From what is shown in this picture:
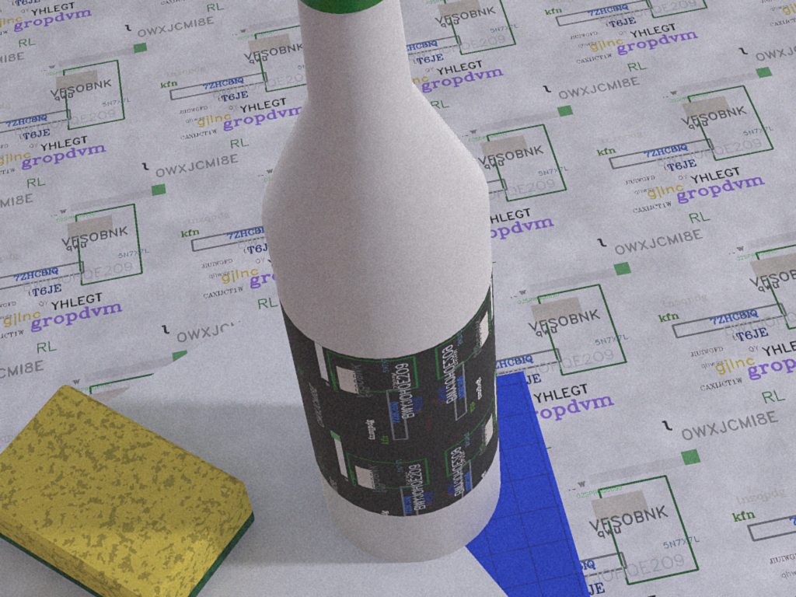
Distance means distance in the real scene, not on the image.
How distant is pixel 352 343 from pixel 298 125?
7.8cm

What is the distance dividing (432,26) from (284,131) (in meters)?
0.23

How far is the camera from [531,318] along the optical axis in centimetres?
150.1

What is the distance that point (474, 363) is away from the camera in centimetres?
53.9

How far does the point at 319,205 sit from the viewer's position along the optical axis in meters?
0.47

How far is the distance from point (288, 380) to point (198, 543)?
0.10 m

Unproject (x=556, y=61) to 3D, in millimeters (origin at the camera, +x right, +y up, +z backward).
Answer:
(178, 268, -1711)

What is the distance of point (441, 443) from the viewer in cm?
56.1

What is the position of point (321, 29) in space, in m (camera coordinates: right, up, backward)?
(-0.021, 0.075, -0.425)

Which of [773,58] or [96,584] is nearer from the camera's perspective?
[96,584]

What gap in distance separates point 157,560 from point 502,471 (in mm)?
152

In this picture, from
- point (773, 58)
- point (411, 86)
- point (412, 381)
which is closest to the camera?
point (411, 86)

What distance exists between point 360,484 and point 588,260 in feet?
3.22

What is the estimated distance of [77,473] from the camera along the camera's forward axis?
632 millimetres

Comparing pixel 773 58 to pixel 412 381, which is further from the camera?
pixel 773 58

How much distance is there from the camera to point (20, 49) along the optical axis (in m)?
1.79

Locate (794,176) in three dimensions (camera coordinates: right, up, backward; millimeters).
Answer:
(414, 128, -1585)

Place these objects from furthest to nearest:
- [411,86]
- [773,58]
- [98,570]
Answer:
[773,58]
[98,570]
[411,86]

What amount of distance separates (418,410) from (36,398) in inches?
40.05

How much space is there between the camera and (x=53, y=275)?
157.9cm

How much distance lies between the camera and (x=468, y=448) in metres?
0.58

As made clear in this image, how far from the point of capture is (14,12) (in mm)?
1828

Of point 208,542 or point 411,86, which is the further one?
point 208,542
